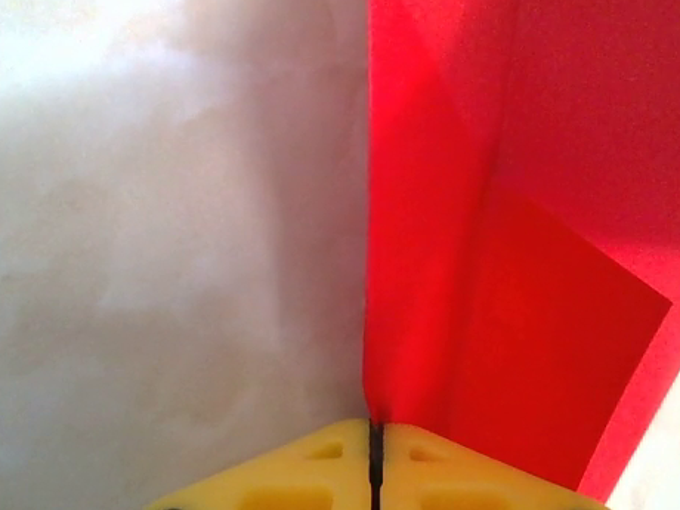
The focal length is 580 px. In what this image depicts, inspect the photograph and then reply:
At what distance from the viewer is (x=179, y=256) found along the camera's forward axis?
0.272 feet

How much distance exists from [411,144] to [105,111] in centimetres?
4.2

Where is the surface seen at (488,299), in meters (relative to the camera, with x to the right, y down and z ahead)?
(0.027, 0.008, 0.103)

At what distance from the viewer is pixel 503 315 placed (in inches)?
4.07

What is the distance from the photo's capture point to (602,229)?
9.8 centimetres

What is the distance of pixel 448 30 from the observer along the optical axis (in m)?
0.09

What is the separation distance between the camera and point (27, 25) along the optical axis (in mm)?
74

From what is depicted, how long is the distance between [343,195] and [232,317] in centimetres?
2.5

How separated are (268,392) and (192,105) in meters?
0.04

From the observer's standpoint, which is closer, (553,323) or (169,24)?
(169,24)

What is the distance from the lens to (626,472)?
12.3cm

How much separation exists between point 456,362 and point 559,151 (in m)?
0.04

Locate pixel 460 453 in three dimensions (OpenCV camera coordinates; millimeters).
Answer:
(16, 27, 79)

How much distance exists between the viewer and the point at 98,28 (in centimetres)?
7.7

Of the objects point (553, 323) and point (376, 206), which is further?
point (553, 323)

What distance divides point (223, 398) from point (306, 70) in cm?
5.1

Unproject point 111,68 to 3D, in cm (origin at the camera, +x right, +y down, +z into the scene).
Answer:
(-3.0, -2.5, 7.8)

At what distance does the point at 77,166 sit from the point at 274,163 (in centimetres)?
2.7

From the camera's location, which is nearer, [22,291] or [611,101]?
[22,291]

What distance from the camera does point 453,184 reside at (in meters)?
0.09

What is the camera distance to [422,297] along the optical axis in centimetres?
9.2
